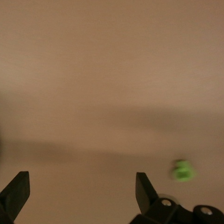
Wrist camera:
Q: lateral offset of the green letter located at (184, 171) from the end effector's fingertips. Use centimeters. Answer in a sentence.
Measured sideways from the fingers, the position of the green letter located at (184, 171) is 14.9 centimetres to the right.

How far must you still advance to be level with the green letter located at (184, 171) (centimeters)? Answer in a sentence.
Projected onto the approach axis, the distance from the fingertips to the green letter located at (184, 171) comes to 11.0 centimetres.

